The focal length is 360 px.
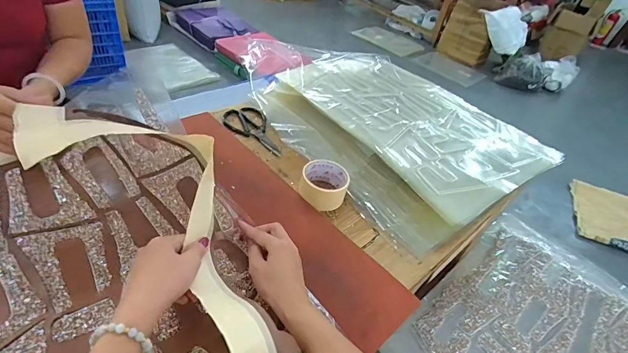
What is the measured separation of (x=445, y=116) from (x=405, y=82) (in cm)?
15.2

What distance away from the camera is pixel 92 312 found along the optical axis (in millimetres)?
435

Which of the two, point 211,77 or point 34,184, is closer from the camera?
point 34,184

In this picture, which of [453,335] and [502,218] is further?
[502,218]

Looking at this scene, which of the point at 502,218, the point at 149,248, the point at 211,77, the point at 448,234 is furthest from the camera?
the point at 211,77

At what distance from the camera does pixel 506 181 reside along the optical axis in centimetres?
69.5

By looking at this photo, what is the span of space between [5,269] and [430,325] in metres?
0.66

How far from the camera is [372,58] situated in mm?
960

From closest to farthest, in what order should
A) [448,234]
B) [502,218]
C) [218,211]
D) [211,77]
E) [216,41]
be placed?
1. [218,211]
2. [448,234]
3. [502,218]
4. [211,77]
5. [216,41]

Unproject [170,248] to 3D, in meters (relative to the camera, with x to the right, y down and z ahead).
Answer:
(-0.162, 0.081, 0.405)

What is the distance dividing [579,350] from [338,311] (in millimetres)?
517

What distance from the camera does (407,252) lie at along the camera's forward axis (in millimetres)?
606

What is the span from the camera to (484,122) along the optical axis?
86.1 centimetres

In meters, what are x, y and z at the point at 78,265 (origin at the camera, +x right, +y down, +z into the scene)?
(-0.315, 0.119, 0.481)

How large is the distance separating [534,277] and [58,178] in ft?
3.11

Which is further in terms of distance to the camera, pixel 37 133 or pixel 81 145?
pixel 81 145

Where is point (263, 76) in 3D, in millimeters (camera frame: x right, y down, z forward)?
(-131, -259, 927)

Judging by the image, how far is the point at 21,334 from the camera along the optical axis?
40.7 centimetres

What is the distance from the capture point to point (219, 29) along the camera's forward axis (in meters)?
2.44

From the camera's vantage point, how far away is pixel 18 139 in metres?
0.42

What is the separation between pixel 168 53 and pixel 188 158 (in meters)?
2.20

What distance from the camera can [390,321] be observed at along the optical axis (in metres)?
0.51

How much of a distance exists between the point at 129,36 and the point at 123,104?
2.18 meters
